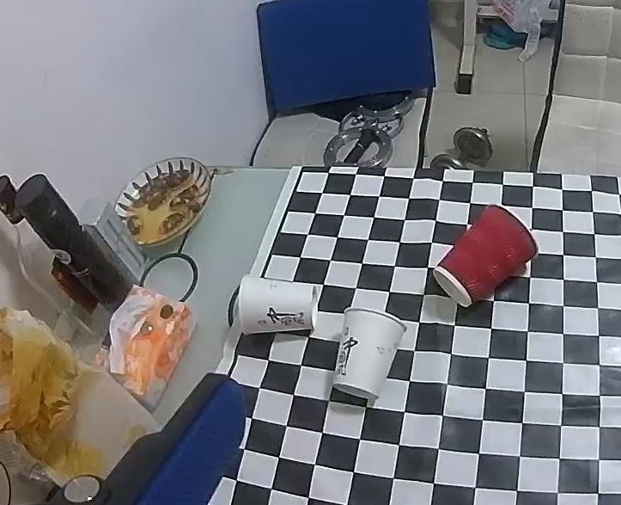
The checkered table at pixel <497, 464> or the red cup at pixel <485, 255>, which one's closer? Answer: The checkered table.
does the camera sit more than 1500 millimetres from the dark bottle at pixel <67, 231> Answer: No.
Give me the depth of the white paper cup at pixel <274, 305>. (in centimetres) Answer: Approximately 63.1 centimetres.
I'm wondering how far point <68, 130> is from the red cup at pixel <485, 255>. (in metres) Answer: Approximately 0.615 metres.
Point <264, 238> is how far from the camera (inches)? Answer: Approximately 30.4 inches.
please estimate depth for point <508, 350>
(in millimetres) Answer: Approximately 582 millimetres.
